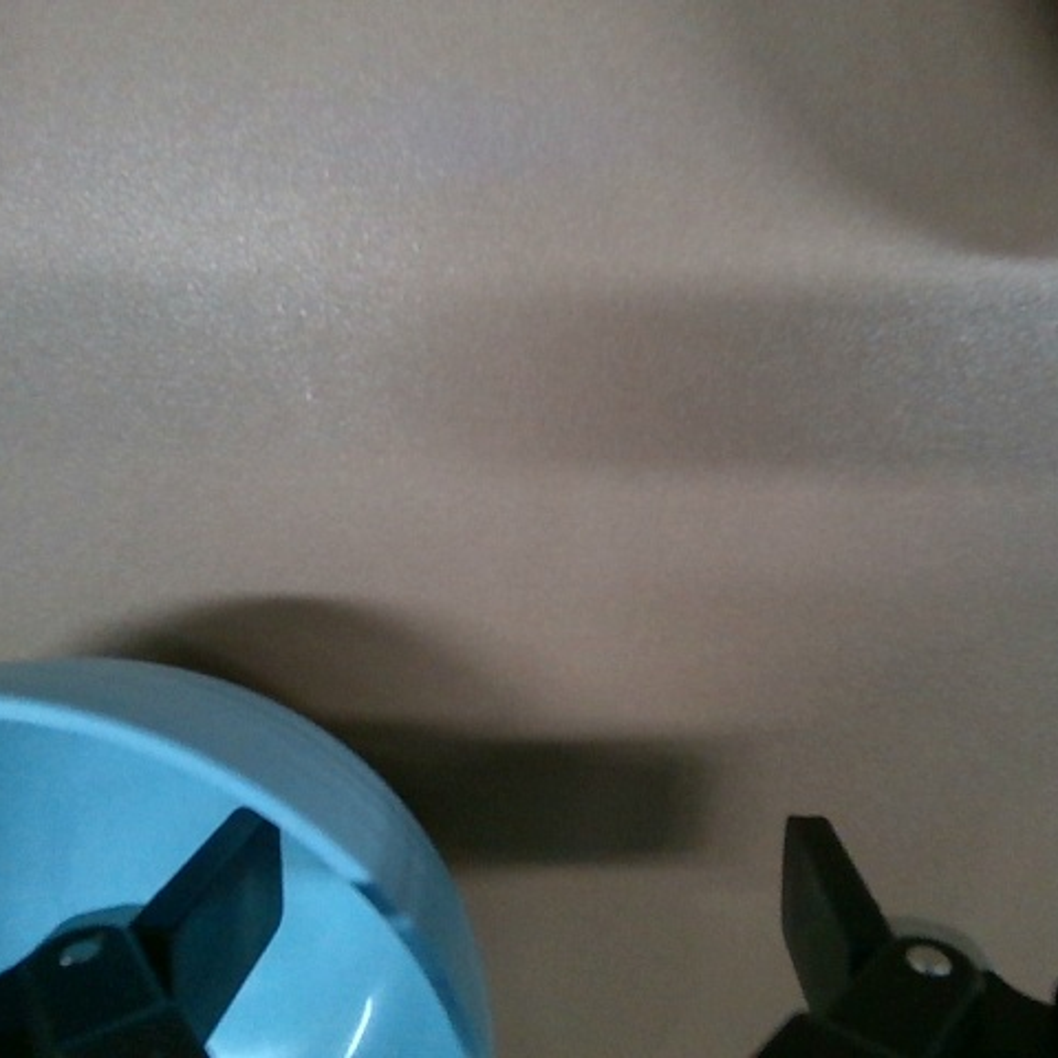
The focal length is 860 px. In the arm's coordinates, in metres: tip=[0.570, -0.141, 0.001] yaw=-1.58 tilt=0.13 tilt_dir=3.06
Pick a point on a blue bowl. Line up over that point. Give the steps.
Blue bowl: pixel (139, 860)
Where the gripper would land: (534, 848)
Error right in the picture ≈ -0.078 m
Error up in the picture ≈ -0.001 m
Picture right, in the arm's axes = (cos(yaw), sin(yaw)) = (cos(-1.58), sin(-1.58)) = (-0.009, -1.000)
Picture up, in the arm's axes = (-sin(yaw), cos(yaw)) = (1.000, -0.009)
Move = error right * picture right + error up * picture up = -0.078 * (-0.009, -1.000) + (-0.001) * (1.000, -0.009) = (0.000, 0.078) m
Target = tip + move = (0.570, -0.141) + (0.000, 0.078) = (0.570, -0.063) m
Distance to move = sqrt(0.000^2 + 0.078^2) = 0.078 m
Lined up before moving (within 0.02 m)? 0.078 >= 0.02, so no
